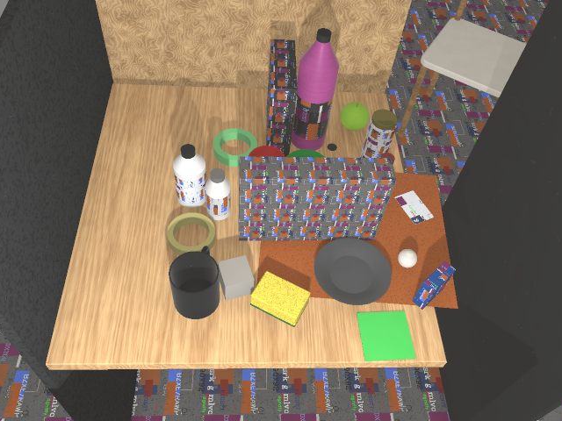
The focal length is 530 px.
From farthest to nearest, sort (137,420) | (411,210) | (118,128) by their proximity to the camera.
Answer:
(137,420)
(118,128)
(411,210)

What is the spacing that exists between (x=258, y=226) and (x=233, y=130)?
32.0 cm

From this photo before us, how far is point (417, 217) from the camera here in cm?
122.5

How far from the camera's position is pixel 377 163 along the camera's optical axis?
1.038 m

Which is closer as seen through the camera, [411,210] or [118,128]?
[411,210]

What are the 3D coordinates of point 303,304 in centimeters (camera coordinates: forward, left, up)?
(102.7, -4.3, -18.1)

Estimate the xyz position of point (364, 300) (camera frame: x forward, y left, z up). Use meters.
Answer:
(1.069, -0.168, -0.180)

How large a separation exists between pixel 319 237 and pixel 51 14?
67.2 centimetres

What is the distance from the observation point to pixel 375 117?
3.985 feet

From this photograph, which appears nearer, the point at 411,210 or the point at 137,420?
the point at 411,210

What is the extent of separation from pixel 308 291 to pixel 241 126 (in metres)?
0.515

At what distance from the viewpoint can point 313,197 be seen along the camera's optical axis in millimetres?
1046

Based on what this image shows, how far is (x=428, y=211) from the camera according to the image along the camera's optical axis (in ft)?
4.063

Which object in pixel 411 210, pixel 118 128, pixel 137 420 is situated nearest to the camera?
pixel 411 210

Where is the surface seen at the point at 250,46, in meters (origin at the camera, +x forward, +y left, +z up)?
(1.401, 0.079, 0.429)

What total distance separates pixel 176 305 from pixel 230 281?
0.111 m

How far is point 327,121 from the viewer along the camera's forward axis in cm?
127.7

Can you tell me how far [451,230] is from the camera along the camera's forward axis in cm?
184.9

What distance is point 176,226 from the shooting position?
1.145 m

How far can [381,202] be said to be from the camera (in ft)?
3.505

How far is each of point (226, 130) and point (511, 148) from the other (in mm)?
772

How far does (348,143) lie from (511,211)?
49.4 cm
